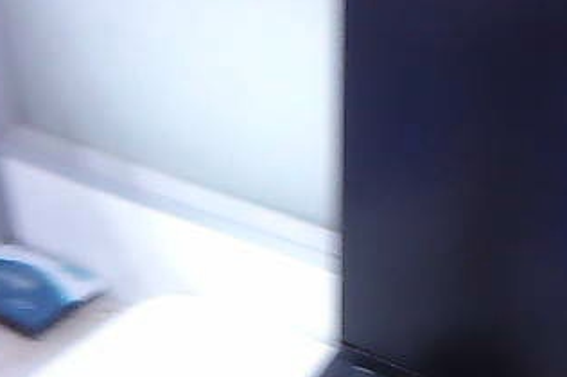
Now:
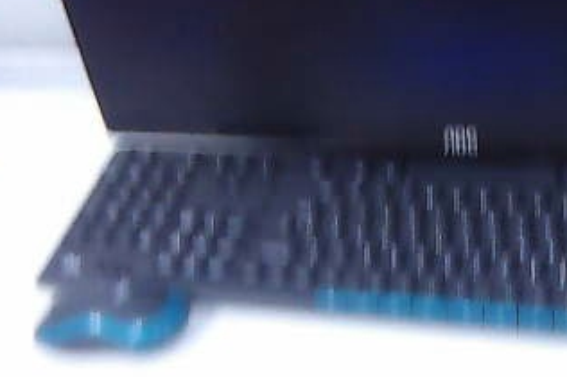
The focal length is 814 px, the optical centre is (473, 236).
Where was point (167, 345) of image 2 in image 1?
out of view
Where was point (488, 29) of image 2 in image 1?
out of view
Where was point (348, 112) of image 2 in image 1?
out of view
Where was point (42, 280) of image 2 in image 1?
out of view
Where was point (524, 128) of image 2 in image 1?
out of view
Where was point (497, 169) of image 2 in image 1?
out of view
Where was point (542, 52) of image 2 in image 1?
out of view
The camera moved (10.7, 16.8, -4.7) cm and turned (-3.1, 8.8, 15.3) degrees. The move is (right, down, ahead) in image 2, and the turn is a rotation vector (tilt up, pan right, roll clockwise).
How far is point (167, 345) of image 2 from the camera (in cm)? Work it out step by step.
Match in image 1: out of view, so can't triangulate
Depth by eye ≈ 53.4 cm
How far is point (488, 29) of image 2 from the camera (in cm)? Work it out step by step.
Match in image 1: out of view, so can't triangulate
Depth by eye ≈ 50.5 cm
